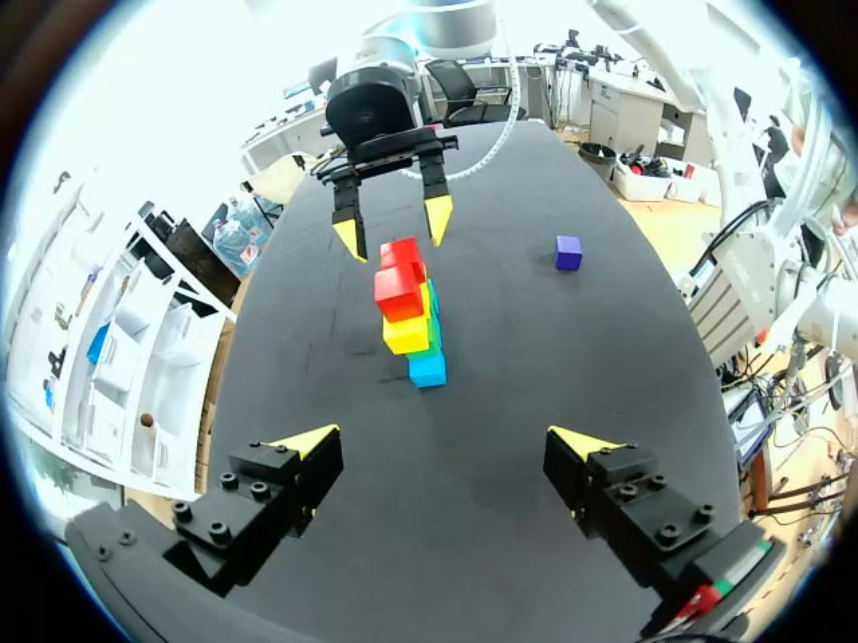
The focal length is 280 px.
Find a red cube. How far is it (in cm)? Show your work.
Location: (397, 298)
Edge pixels: (390, 266), (403, 318)
Size in pixels = √((403 - 390)² + (318 - 266)²) = 54 px
Real size ≈ 4.2 cm
Distance from the camera = focal length × real size / size in pixels = 280 × 4.2 / 54 = 21.8 cm
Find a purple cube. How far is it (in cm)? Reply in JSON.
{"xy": [570, 253], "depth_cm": 30.4}
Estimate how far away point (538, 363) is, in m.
0.28
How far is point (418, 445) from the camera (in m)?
0.26
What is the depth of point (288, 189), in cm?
134.4
